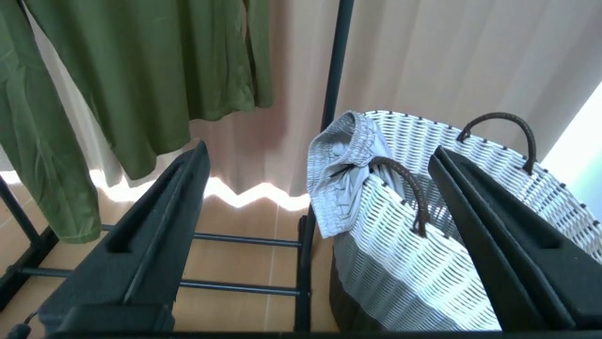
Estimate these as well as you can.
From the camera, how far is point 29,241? 81.2 centimeters.
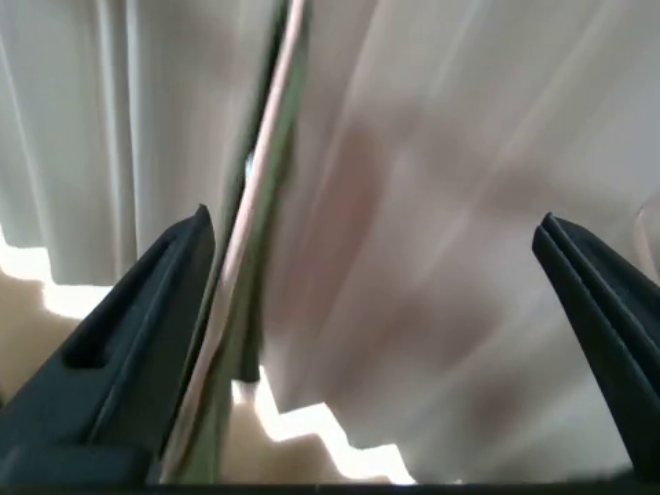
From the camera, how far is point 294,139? 55.7 centimeters.
